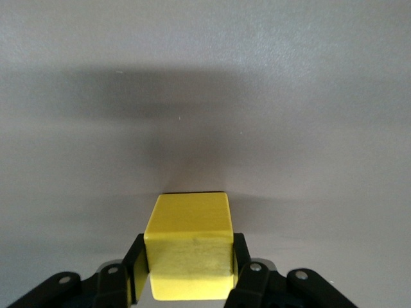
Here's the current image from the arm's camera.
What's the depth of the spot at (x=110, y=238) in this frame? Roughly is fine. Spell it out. nineteen centimetres
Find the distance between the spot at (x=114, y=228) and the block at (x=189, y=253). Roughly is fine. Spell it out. eight centimetres
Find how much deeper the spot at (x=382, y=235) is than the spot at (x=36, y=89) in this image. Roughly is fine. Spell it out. three centimetres
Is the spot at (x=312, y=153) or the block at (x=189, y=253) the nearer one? the block at (x=189, y=253)
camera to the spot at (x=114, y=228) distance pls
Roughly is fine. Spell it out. nineteen centimetres
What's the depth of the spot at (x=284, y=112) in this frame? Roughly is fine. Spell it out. sixteen centimetres
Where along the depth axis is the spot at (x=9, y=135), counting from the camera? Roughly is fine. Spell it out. seventeen centimetres
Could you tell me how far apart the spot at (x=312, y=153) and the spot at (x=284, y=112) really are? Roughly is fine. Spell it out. four centimetres
